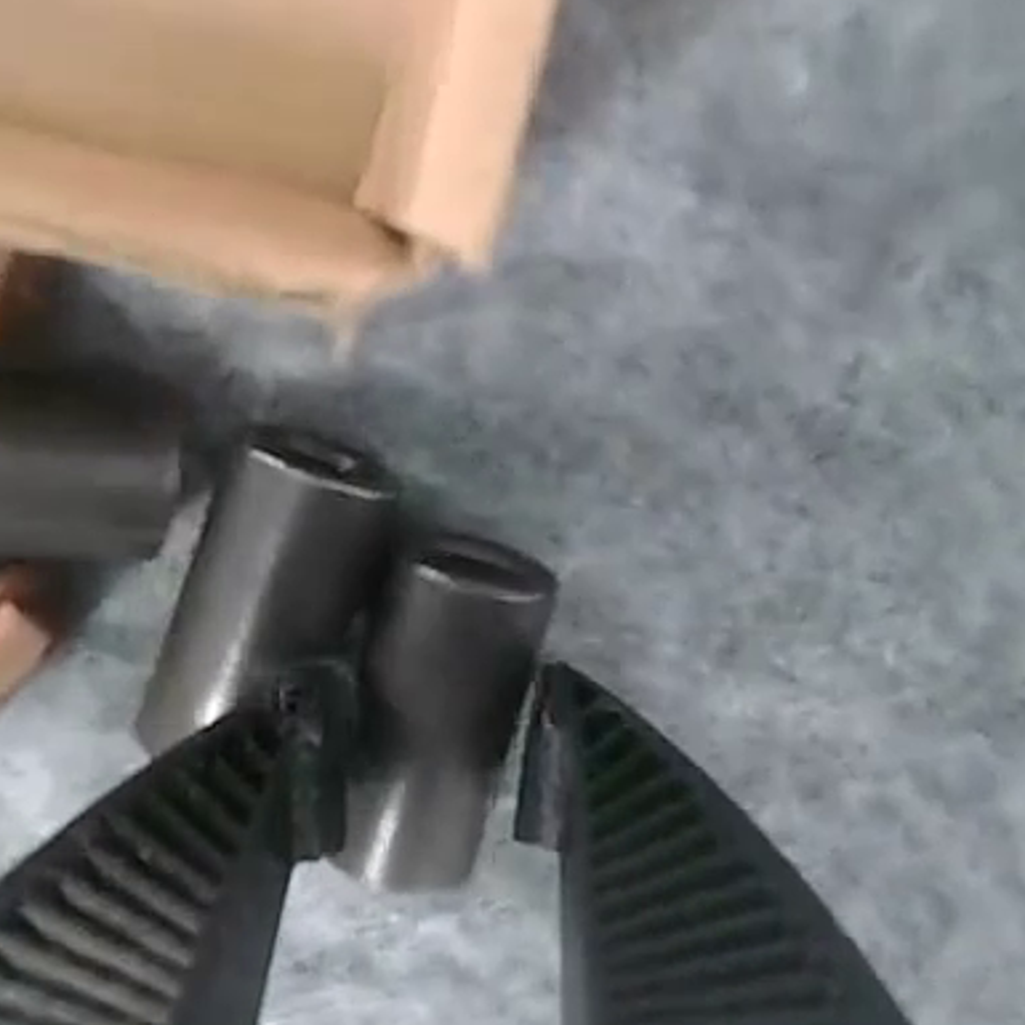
<question>How wide do my fingers need to spread to hold the dark sleeve @ (448, 674)? Reply in plain English.</question>
<answer>Around 0.6 inches, I'd say.</answer>
<question>how long is the dark sleeve @ (448, 674) actually, not in the image
Reply in plain English.</question>
<answer>Approximately 1.4 inches.</answer>
